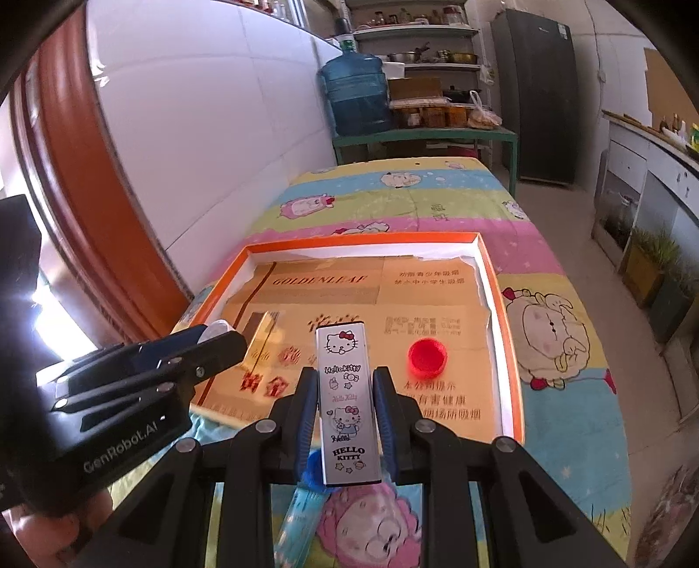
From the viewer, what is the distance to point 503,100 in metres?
1.356

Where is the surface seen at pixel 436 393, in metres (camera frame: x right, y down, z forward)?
(0.067, 0.066, 0.186)

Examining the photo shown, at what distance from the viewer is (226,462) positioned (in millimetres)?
65

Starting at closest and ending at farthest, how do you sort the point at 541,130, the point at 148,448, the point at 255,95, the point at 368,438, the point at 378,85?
the point at 148,448
the point at 368,438
the point at 255,95
the point at 378,85
the point at 541,130

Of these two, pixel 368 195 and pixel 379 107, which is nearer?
pixel 368 195

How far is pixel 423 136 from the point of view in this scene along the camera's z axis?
91.6cm

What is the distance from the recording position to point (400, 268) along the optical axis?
29.6 cm

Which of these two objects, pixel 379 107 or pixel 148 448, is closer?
pixel 148 448

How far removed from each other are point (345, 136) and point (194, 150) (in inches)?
34.07

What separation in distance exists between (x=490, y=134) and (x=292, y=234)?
98.8 cm

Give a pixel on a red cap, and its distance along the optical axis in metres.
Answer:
(427, 358), 0.199 metres

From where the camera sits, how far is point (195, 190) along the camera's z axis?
1.180 feet

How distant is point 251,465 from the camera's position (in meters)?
0.060

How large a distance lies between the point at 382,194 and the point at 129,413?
0.491 meters

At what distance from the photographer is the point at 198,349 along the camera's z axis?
11.9cm

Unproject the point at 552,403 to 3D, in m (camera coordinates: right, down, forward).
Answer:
(0.160, 0.076, 0.152)

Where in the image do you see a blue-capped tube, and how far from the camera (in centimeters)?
(302, 515), 13.2 centimeters

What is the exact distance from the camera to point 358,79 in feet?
2.702

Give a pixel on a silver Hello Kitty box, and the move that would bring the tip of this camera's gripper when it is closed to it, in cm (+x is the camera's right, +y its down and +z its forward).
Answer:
(347,406), offset (-0.1, 0.8, -1.7)

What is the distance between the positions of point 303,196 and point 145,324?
0.405 metres
